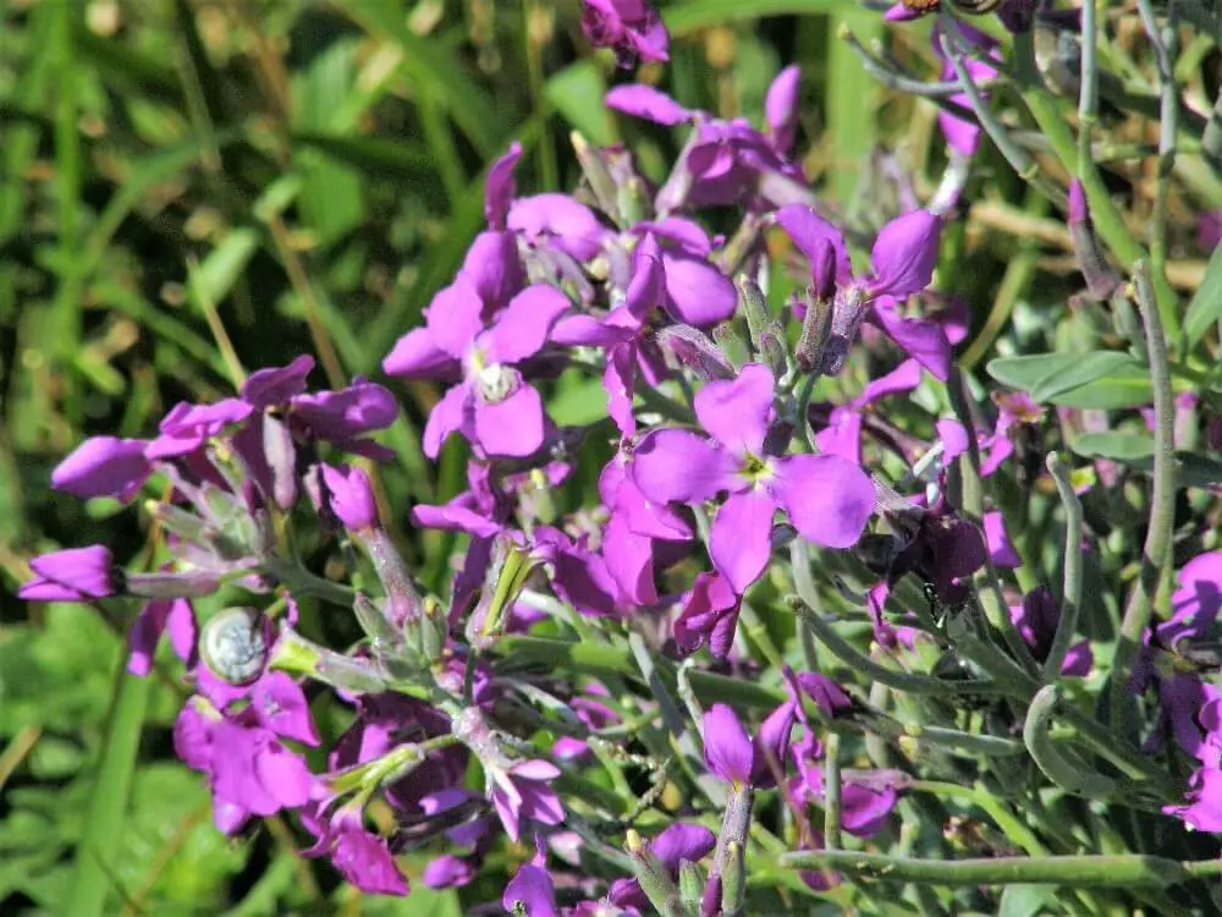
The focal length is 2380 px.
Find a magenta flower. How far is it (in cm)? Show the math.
Position in the image: (750, 478)
Opposite edges: (653, 432), (860, 534)
Size in pixels = sqrt((860 - 653)^2 + (534 - 432)^2) = 231 px
Physical size: about 2.5 cm
Distance from the camera = focal length * physical size / size in pixels = 2380 * 2.5 / 231 = 25.8 cm
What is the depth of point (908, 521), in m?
0.265
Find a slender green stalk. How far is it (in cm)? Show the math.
Position in the image: (1159, 497)
Opposite edges: (1118, 728), (1144, 262)
Size in pixels = sqrt((1144 - 1118)^2 + (728 - 262)^2) = 467 px
Physical size: about 5.6 cm
Distance from the camera = focal length * physical size / size in pixels = 2380 * 5.6 / 467 = 28.5 cm
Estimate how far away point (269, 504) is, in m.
0.302
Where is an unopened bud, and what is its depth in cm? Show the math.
Position in the image: (1089, 247)
Opposite edges: (1069, 182), (1105, 298)
Size in pixels = sqrt((1105 - 1069)^2 + (298 - 182)^2) = 121 px
Physical size: about 1.6 cm
Distance from the camera = focal length * physical size / size in pixels = 2380 * 1.6 / 121 = 31.5 cm
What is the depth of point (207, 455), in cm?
30.8
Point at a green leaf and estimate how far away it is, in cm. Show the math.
Position in the image: (1084, 373)
Opposite edges: (1031, 390), (1132, 357)
Size in pixels = sqrt((1132 - 1031)^2 + (390 - 357)^2) = 106 px
Physical size: about 1.4 cm
Distance from the camera = focal length * physical size / size in pixels = 2380 * 1.4 / 106 = 31.4 cm
